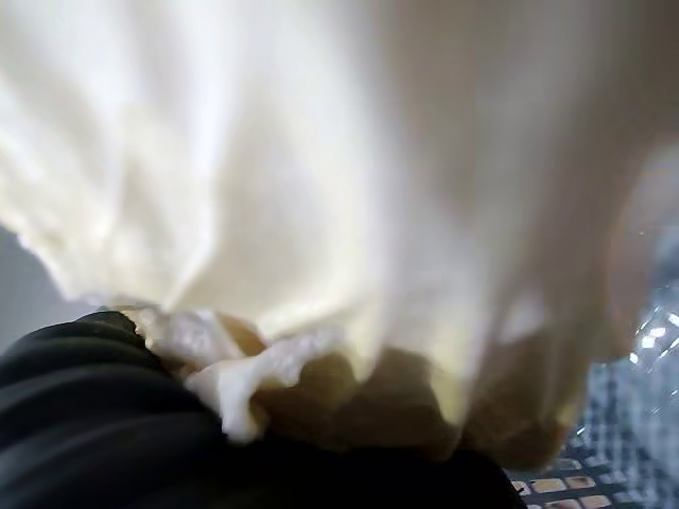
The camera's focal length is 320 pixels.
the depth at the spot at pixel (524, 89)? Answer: 4.2 inches
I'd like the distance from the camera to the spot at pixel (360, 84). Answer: 4.3 inches
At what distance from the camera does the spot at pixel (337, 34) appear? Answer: 4.1 inches
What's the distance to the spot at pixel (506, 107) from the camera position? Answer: 4.4 inches
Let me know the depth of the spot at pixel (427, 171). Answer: 4.7 inches
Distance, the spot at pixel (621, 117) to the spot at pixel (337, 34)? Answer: 4.1 inches
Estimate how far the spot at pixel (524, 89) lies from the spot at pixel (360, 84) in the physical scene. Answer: 2.2 inches
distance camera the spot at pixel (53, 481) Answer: 4.0 inches
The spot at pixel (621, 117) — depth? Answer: 4.5 inches
